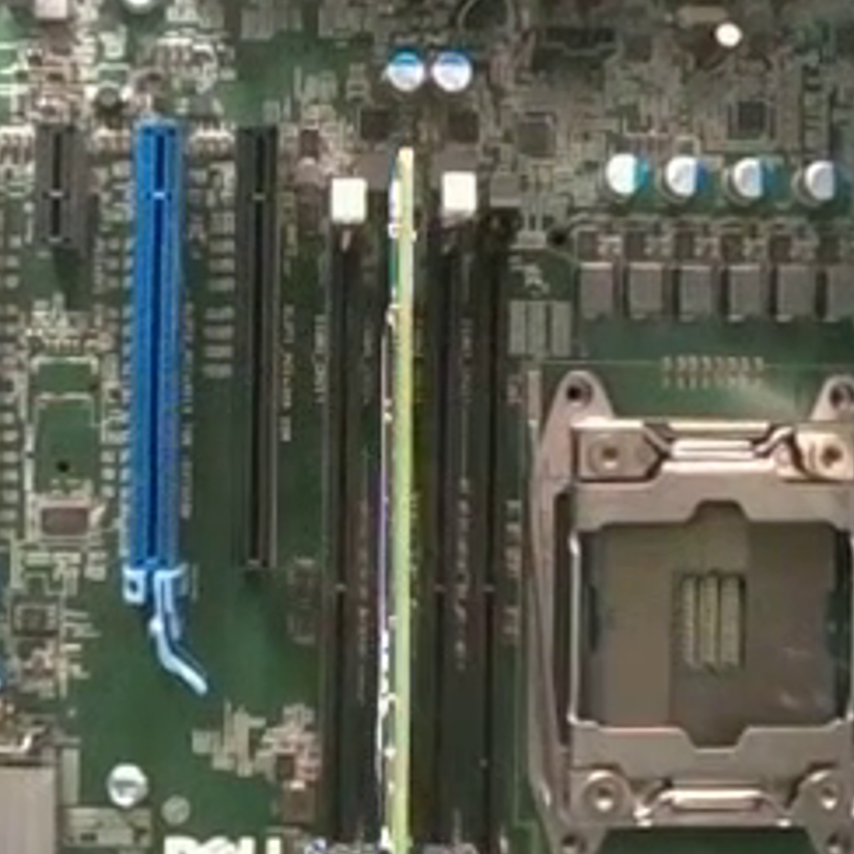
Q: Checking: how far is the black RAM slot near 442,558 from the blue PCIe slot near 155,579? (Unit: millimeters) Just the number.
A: 60
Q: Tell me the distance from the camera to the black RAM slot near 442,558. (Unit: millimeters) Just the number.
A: 289
